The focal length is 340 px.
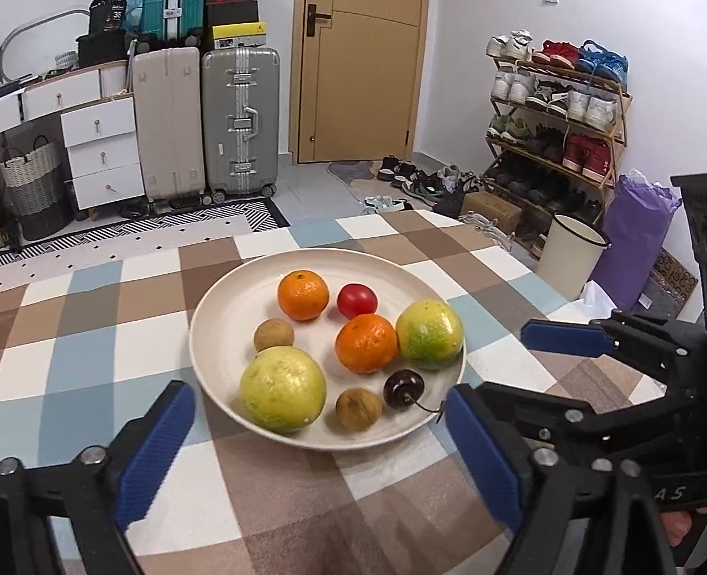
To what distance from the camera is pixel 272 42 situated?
154.3 centimetres

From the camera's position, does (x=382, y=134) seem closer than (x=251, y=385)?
No

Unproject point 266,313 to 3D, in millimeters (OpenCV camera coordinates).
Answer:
(-70, 21, 269)

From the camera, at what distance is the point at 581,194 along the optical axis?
127.2 centimetres

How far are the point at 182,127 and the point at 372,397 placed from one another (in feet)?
4.844

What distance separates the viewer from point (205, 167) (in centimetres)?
140.5

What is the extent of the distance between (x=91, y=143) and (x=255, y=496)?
1567 mm

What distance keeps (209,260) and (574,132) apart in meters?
1.515

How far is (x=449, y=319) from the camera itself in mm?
219

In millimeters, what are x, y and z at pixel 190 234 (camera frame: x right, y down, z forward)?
(-647, -215, 1239)

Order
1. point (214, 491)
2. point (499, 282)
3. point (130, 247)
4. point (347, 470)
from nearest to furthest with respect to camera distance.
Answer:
point (214, 491) < point (347, 470) < point (499, 282) < point (130, 247)

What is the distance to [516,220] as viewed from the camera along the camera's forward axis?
4.532 feet

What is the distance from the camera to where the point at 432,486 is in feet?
0.568

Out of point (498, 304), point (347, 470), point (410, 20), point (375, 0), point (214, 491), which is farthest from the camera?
point (410, 20)

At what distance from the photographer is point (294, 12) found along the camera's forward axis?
147.1 centimetres

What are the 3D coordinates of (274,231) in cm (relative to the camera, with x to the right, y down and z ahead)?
(-9.2, -6.7, 39.1)

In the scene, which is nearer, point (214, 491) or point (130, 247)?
point (214, 491)

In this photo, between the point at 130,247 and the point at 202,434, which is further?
the point at 130,247

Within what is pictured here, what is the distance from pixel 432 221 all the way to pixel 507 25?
6.000ft

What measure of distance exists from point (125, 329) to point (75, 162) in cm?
142.4

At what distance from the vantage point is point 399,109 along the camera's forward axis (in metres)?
2.170

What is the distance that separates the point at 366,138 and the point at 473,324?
2.175 m

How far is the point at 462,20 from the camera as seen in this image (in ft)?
5.292
